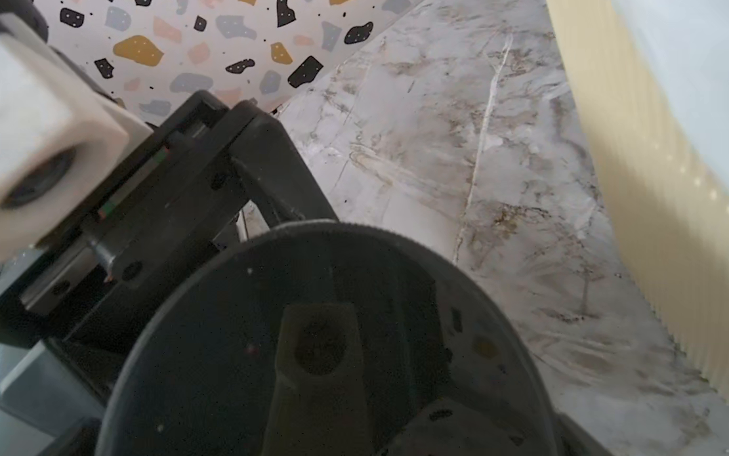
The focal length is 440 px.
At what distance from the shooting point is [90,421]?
0.092 m

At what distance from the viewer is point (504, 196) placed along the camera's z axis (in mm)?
394

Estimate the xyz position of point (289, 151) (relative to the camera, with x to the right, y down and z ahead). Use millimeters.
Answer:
(-26, -24, 145)

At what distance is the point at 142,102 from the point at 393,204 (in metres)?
0.427

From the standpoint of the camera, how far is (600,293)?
329 mm

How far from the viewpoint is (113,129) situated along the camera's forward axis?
0.266 ft

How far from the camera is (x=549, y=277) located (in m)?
0.349

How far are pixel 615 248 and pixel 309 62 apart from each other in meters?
0.493

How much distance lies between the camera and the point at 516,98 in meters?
0.435

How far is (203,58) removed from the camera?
1.990 ft

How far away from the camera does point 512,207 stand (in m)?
0.387

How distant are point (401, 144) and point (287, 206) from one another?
13.87 inches

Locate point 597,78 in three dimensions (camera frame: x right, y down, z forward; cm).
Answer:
(8.5, -5.2, 16.7)

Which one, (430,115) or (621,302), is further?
(430,115)

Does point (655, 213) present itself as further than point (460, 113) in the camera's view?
No

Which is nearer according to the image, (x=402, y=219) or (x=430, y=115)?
(x=402, y=219)

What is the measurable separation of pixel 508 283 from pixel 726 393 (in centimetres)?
13.3
